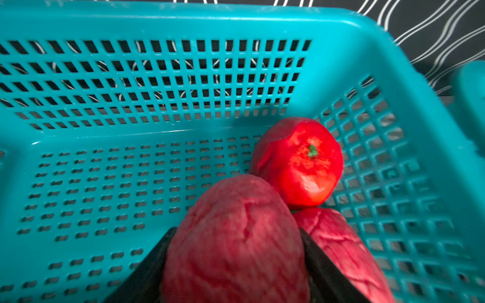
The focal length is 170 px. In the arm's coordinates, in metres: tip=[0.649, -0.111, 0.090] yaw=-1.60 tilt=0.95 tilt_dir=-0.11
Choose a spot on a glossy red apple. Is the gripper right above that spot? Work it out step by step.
Glossy red apple: at (298, 162)
Spot straight below the gripper: (239, 239)
Gap right in the picture: about 0.041 m
Gap up in the picture: about 0.043 m
Picture right, in the arm's axes = (cos(yaw), sin(yaw)) = (cos(-1.60), sin(-1.60)) = (-0.029, -1.000)
Picture up, in the arm's axes = (-sin(yaw), cos(yaw)) = (1.000, -0.029)
Move = gap right * picture right + gap up * picture up = 0.041 * (-0.029, -1.000) + 0.043 * (1.000, -0.029) = (0.042, -0.042) m
Goal = tip + move = (0.649, -0.111) + (0.042, -0.042) = (0.691, -0.153) m
Length of the move = sqrt(0.042^2 + (-0.042)^2) = 0.059 m
Lined up (within 0.02 m)? 0.059 >= 0.02, so no
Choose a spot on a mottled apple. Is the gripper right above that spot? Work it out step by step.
Mottled apple: at (234, 210)
Spot straight below the gripper: (239, 239)
Gap right in the picture: about -0.006 m
Gap up in the picture: about 0.010 m
Picture right, in the arm's axes = (cos(yaw), sin(yaw)) = (cos(-1.60), sin(-1.60)) = (-0.029, -1.000)
Picture up, in the arm's axes = (-sin(yaw), cos(yaw)) = (1.000, -0.029)
Move = gap right * picture right + gap up * picture up = -0.006 * (-0.029, -1.000) + 0.010 * (1.000, -0.029) = (0.010, 0.006) m
Goal = tip + move = (0.649, -0.111) + (0.010, 0.006) = (0.659, -0.105) m
Length of the move = sqrt(0.010^2 + 0.006^2) = 0.012 m
Lined up (within 0.02 m)? 0.012 < 0.02, so yes
